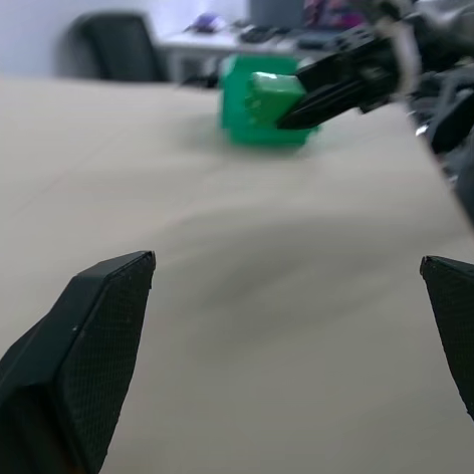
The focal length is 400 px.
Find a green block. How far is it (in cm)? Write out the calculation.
Position in the image: (273, 92)
Edges: (246, 97), (295, 103)
Span in pixels = √((295 − 246)² + (103 − 97)²) = 49 px
True span ≈ 3.6 cm
Distance = focal length × true span ÷ span in pixels = 400 × 3.6 ÷ 49 = 29.4 cm
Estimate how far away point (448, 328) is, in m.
0.088
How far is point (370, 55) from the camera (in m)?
0.285
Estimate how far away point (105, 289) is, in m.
0.072
